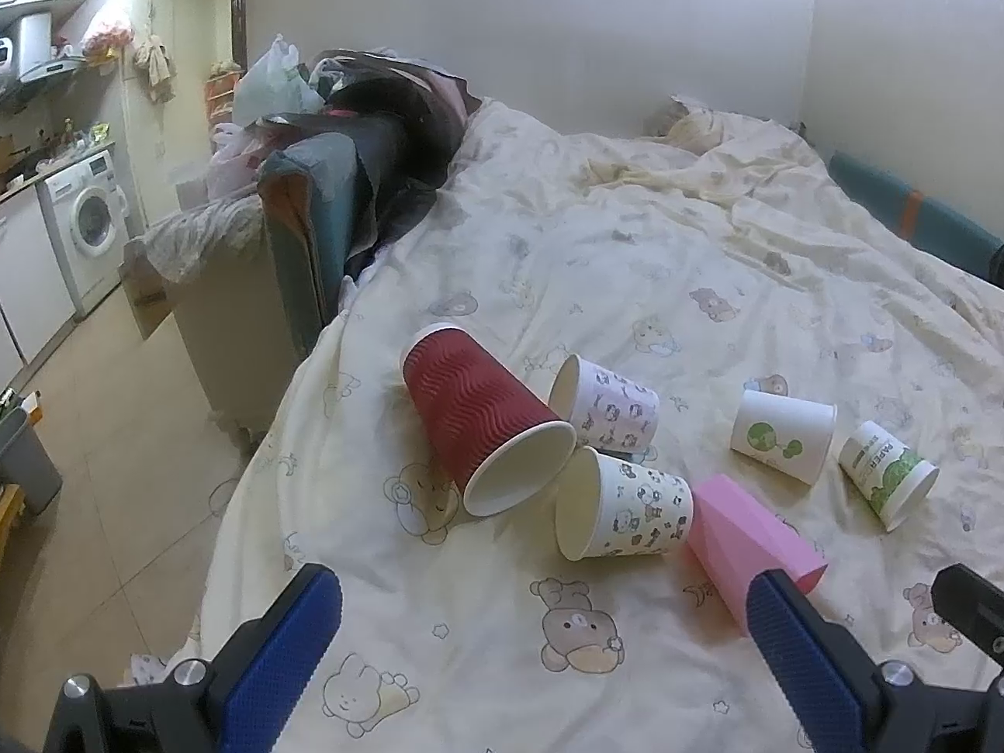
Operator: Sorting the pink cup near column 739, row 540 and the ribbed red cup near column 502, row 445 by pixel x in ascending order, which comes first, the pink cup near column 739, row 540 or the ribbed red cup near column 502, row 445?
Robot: the ribbed red cup
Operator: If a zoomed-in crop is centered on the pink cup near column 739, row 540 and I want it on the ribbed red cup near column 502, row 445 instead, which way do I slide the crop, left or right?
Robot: left
